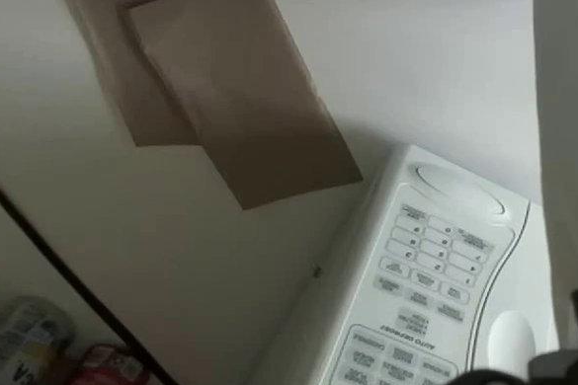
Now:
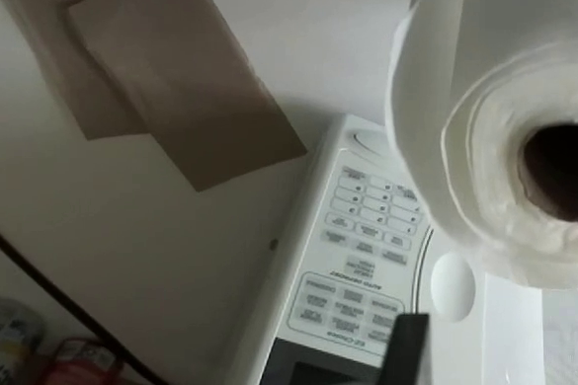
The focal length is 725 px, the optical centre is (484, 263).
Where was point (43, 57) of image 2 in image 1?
[99, 59]
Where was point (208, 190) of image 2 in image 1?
[255, 208]
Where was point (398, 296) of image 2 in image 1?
[452, 358]
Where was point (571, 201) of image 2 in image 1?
moved
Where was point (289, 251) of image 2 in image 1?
[338, 297]
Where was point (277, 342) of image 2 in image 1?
out of view
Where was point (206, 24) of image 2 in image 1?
[271, 38]
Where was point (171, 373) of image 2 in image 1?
out of view
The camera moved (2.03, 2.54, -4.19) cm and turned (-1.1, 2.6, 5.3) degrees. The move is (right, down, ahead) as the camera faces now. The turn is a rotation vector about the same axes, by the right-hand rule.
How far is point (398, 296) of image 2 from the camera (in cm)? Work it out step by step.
In image 1: (452, 358)
Lens distortion: small
With the camera's turn undone = (452, 358) rotated by (1.1, -2.6, -5.3) degrees = (427, 348)
Shift in y = 348 - 296 = 52 px
Pixels from centre = 348 - 263 = 85 px
Depth = (focal length * move down - pixels from centre * move ahead) / shift = (725 * 2.54 - 85 * (-4.19)) / 52 = (1841.5 - (-356.15)) / 52 = 2197.65 / 52 = 42.3 cm
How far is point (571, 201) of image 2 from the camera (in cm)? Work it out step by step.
In image 1: it moved, so can't triangulate
Depth ≈ 25.5 cm
